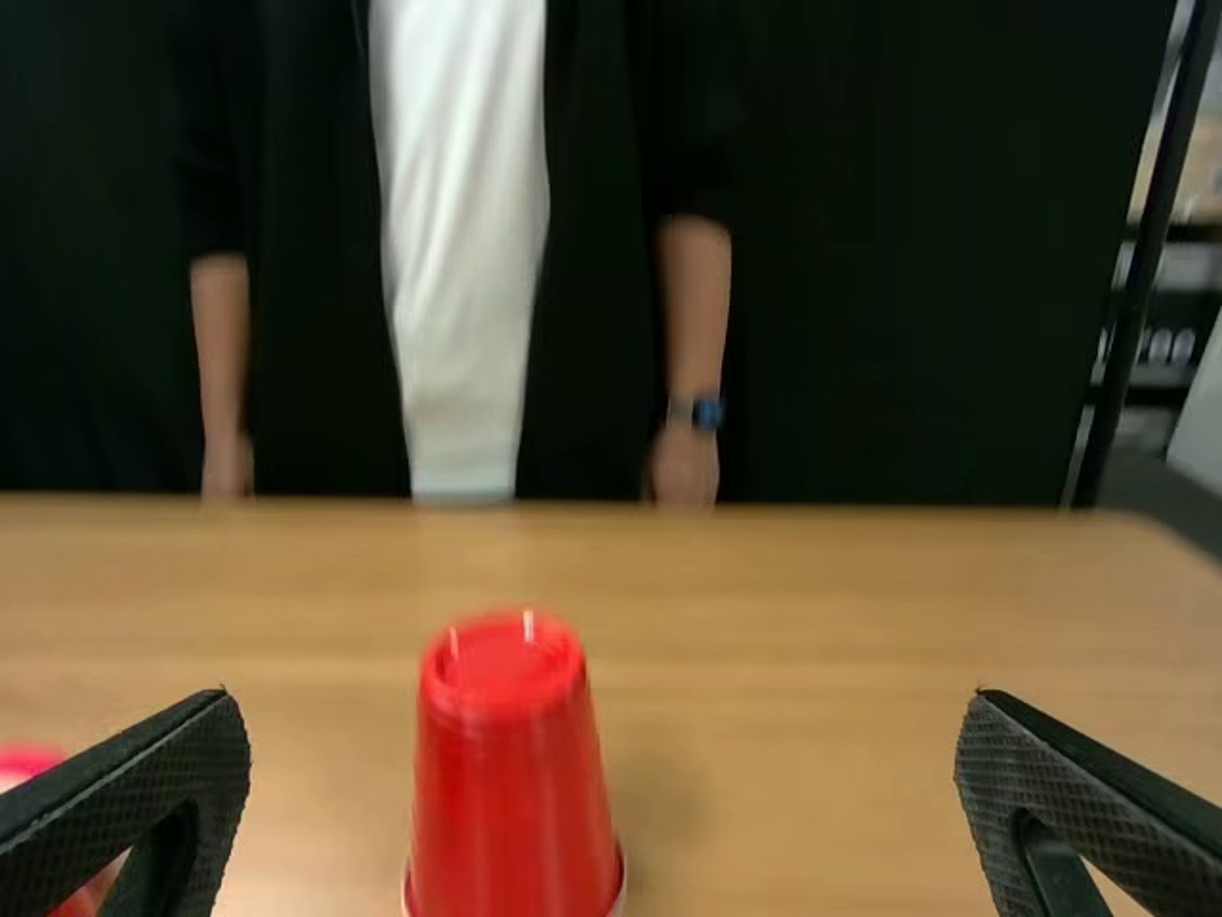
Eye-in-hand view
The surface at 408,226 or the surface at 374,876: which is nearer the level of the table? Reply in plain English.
It's the surface at 374,876.

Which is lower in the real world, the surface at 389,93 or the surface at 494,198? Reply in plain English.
It's the surface at 494,198.

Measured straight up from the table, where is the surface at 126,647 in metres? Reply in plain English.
Its height is 0.000 metres.

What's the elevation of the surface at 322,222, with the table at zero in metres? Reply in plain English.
Its height is 0.243 metres.

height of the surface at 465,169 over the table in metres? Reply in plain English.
Its height is 0.284 metres.

